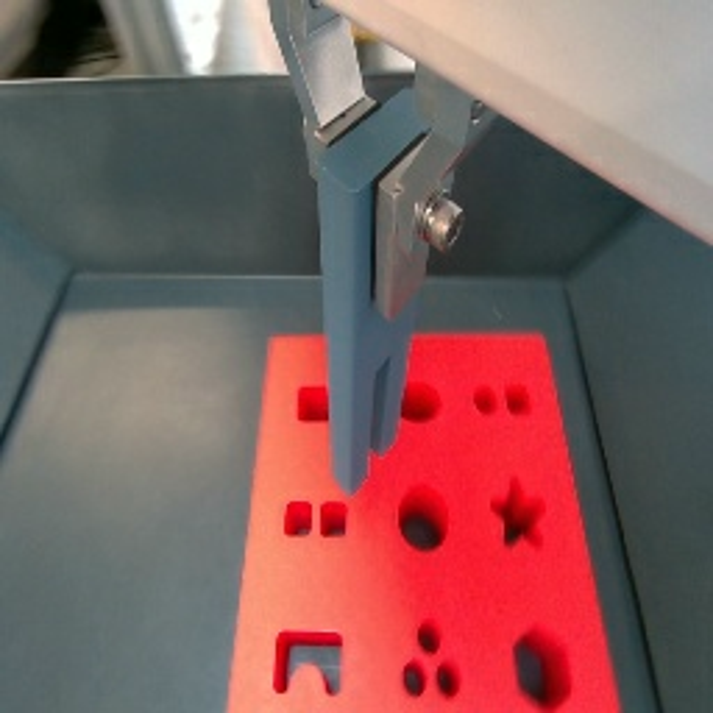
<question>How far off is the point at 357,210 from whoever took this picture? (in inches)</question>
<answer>It's roughly 4.5 inches from the lens.</answer>
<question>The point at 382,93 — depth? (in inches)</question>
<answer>Around 14.4 inches.</answer>
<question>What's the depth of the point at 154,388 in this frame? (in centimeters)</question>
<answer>The depth is 41.0 centimeters.</answer>
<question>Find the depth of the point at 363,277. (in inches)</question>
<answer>It's 5.2 inches away.</answer>
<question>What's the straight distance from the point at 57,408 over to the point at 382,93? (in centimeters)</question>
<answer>It's about 36.7 centimeters.</answer>
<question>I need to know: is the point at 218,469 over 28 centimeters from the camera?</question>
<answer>Yes.</answer>
